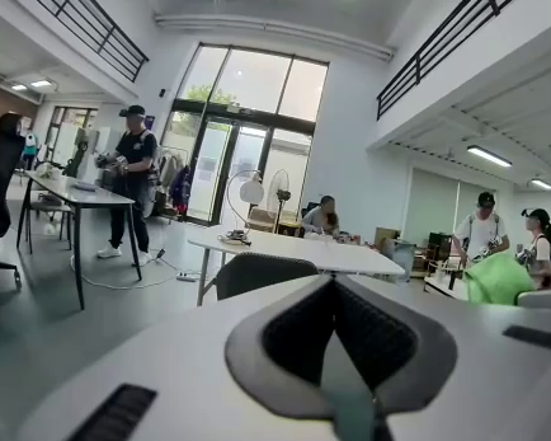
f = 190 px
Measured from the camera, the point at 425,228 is 150.2 inches away.
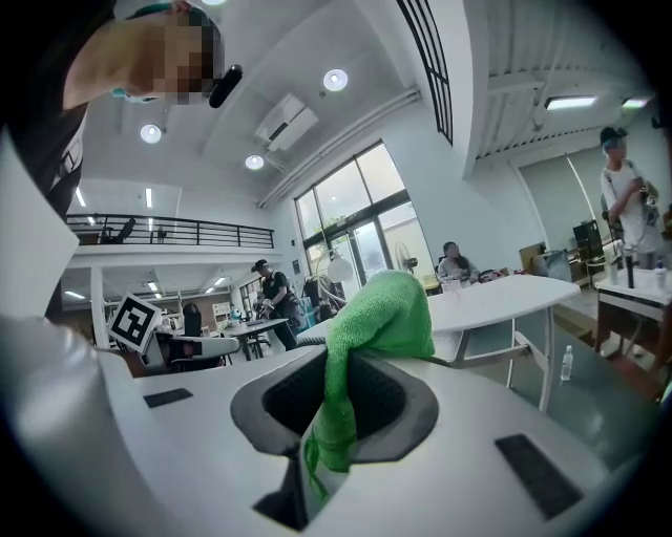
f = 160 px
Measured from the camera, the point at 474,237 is 97.6 inches away.
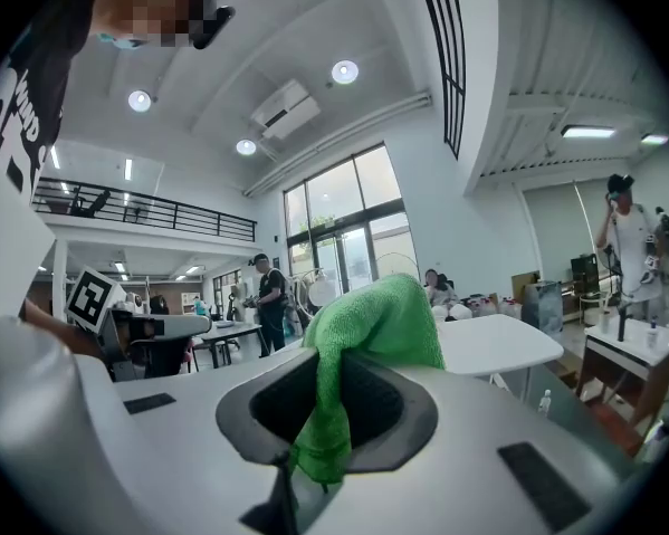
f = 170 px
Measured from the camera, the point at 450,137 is 100.4 inches away.
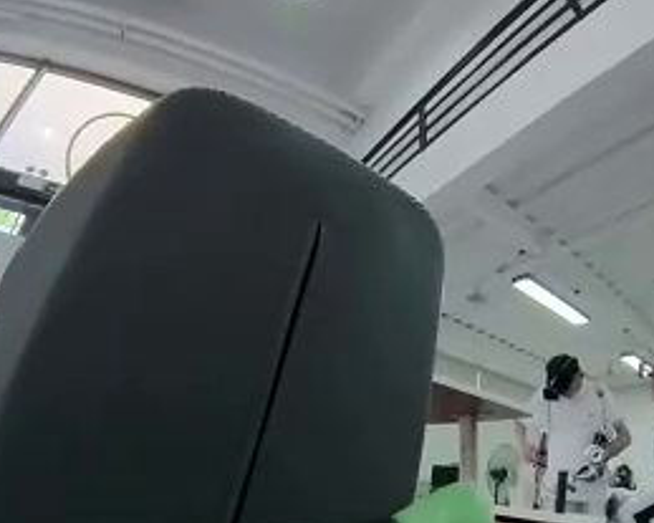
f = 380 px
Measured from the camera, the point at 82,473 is 7.5 inches away.
